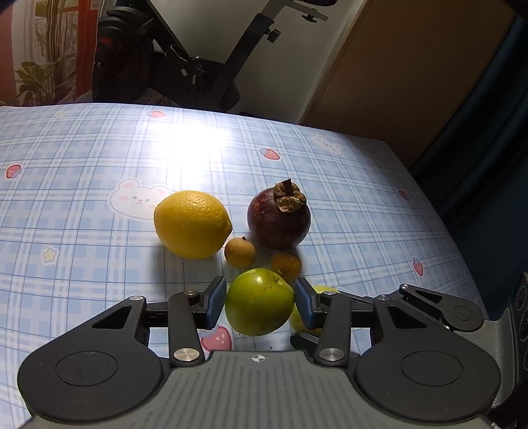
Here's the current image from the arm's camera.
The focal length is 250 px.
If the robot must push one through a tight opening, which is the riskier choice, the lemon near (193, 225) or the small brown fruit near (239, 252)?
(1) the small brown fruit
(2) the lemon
(2)
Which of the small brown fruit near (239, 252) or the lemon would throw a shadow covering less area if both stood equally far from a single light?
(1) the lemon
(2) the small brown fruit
(2)
